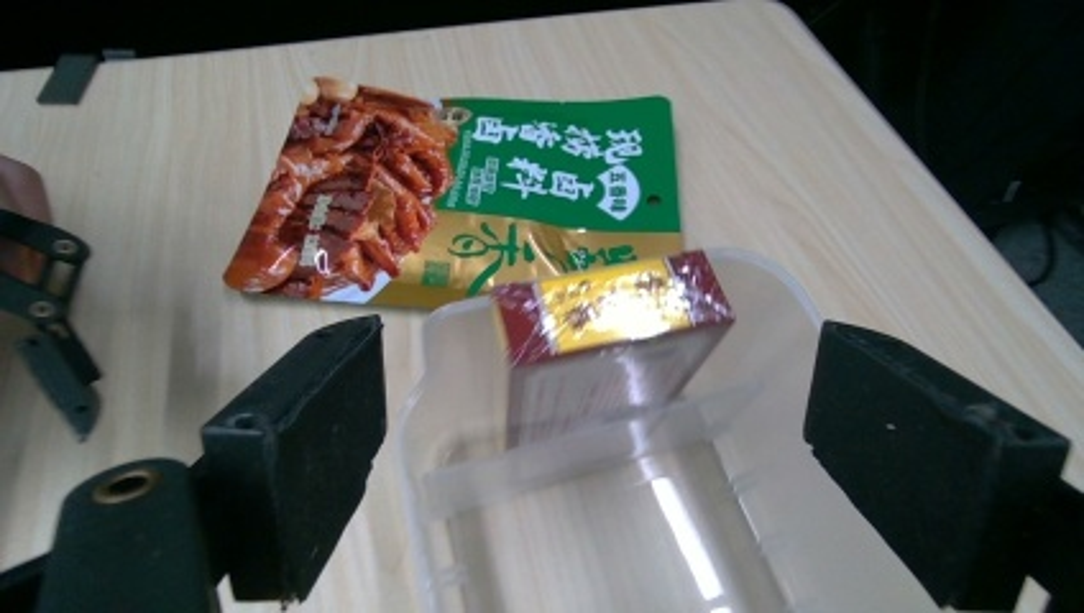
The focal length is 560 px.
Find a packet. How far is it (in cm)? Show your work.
Position in the image: (448, 197)
Opposite edges: (267, 186), (678, 211)
Span in the image = sqrt((678 - 267)^2 + (211 - 186)^2) = 412 px
Physical span ≈ 22.7 cm
Distance from the camera = focal length * physical span / span in the image = 560 * 22.7 / 412 = 30.9 cm
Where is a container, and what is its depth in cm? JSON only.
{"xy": [668, 512], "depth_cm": 23.5}
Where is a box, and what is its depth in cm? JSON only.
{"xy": [612, 328], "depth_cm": 13.8}
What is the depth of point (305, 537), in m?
0.070
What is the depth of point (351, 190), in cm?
29.9
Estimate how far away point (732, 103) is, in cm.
38.2
